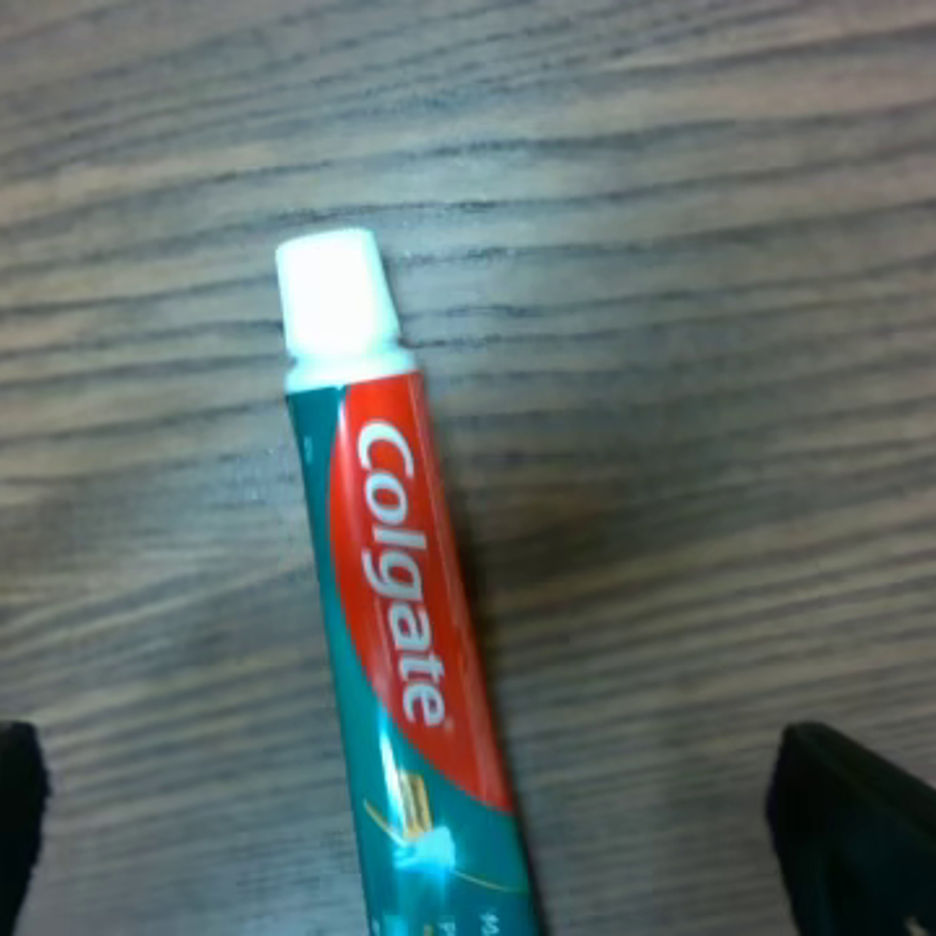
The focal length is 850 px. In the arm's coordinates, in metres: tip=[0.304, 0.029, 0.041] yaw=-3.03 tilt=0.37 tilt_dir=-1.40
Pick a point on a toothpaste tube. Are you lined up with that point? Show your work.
Toothpaste tube: pixel (440, 854)
Spot straight below the gripper: (400, 683)
Error right in the image ~ 0.006 m
Error up in the image ~ -0.026 m
Image right, in the arm's axes = (cos(yaw), sin(yaw)) = (cos(-3.03), sin(-3.03)) = (-0.994, -0.111)
Image up, in the arm's axes = (-sin(yaw), cos(yaw)) = (0.111, -0.994)
Move = error right * image right + error up * image up = 0.006 * (-0.994, -0.111) + (-0.026) * (0.111, -0.994) = (-0.009, 0.025) m
Goal = tip + move = (0.304, 0.029) + (-0.009, 0.025) = (0.295, 0.054) m
Distance to move = sqrt((-0.009)**2 + 0.025**2) = 0.027 m
Lined up (within 0.02 m)? 0.027 >= 0.02, so no
